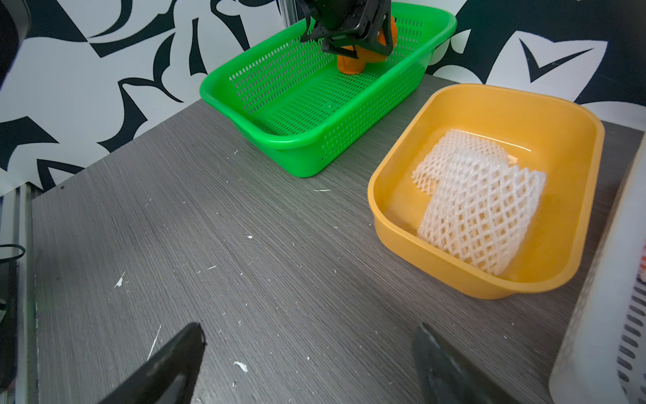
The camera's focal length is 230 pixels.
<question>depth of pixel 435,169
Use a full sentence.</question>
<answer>The distance from the camera to pixel 435,169 is 26.0 cm.</answer>
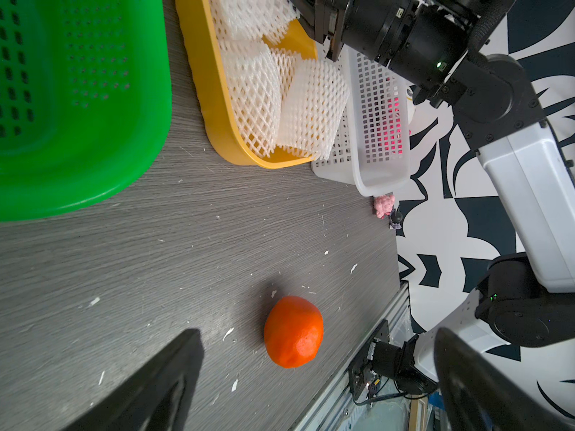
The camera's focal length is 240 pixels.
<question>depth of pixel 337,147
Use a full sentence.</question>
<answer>The distance from the camera to pixel 337,147 is 33.9 cm.</answer>
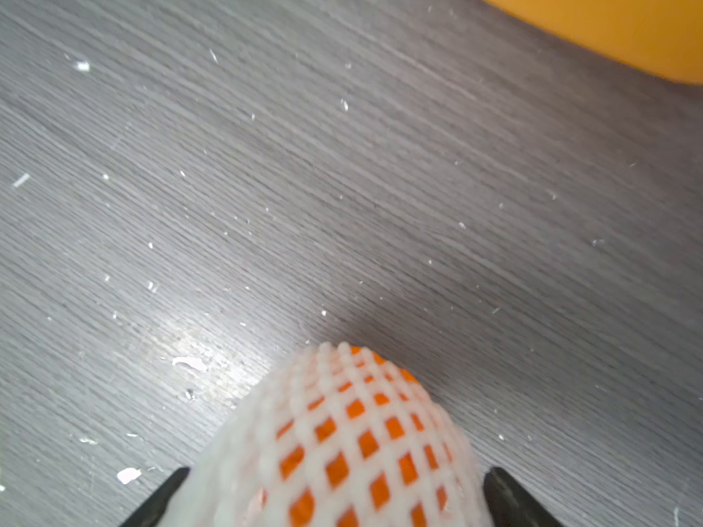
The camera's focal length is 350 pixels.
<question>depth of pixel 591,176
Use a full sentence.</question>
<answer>The distance from the camera to pixel 591,176 is 14.3 cm.</answer>
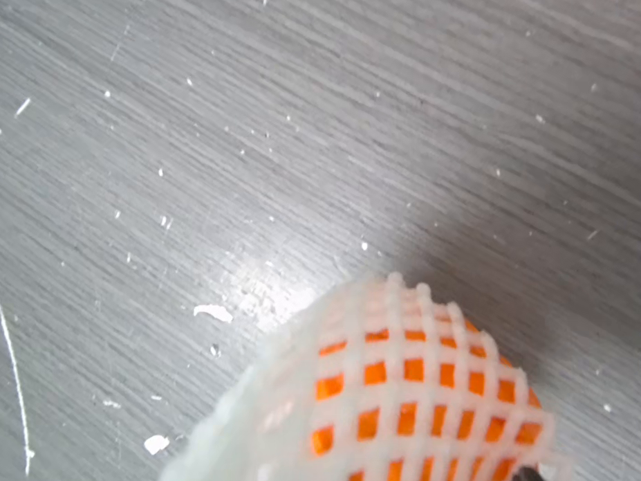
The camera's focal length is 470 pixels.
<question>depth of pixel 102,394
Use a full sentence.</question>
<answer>The distance from the camera to pixel 102,394 is 21.5 cm.</answer>
